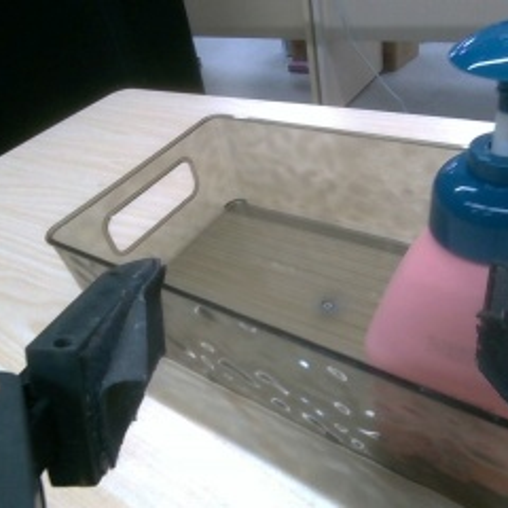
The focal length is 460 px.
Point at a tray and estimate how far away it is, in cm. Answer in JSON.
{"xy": [278, 208], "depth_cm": 36.2}
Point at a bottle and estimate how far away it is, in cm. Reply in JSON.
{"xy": [502, 187], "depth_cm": 12.1}
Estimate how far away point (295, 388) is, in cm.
19.6
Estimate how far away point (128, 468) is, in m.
0.224
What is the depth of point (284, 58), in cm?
245.6
